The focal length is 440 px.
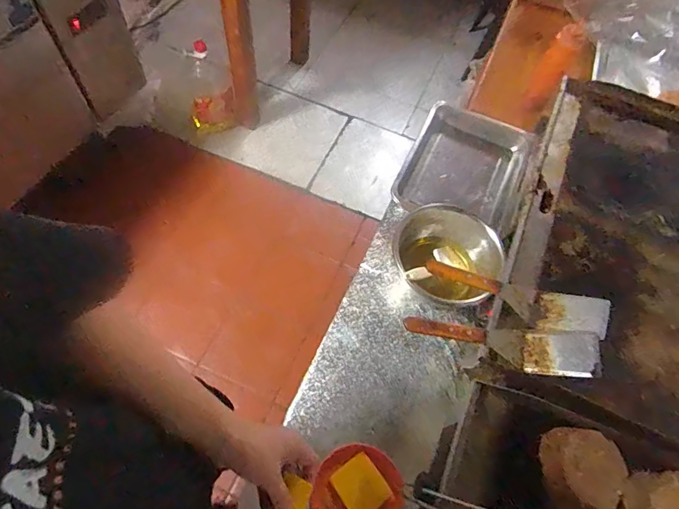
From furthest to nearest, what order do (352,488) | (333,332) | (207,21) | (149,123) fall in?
(207,21) → (149,123) → (333,332) → (352,488)

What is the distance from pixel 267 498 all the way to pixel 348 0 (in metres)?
2.553

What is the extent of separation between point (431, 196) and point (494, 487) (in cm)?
62.4

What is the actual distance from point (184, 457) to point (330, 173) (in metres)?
1.708

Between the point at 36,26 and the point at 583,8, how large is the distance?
1.645 m

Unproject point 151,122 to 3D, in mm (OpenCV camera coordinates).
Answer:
(-878, -617, 2054)

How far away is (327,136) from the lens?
7.157 feet

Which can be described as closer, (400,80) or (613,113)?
(613,113)

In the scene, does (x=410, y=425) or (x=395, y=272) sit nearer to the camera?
(x=410, y=425)

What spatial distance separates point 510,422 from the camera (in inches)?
25.83

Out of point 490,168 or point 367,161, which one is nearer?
point 490,168

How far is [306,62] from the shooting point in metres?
2.352

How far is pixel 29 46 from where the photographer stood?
1.327 m

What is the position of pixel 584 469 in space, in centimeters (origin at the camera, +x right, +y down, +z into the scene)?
(33.4, 29.3, 60.0)

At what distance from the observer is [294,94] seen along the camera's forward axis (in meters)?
2.308

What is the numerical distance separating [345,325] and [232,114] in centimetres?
146.4

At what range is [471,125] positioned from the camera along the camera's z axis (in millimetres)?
1126

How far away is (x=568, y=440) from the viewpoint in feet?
2.073

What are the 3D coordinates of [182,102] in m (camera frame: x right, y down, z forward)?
(-0.721, -0.700, 2.024)

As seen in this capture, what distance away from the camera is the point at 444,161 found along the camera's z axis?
42.58 inches

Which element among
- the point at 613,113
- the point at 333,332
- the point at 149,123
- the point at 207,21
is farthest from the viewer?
the point at 207,21

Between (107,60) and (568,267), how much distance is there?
165.7 cm

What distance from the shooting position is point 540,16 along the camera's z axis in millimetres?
1436
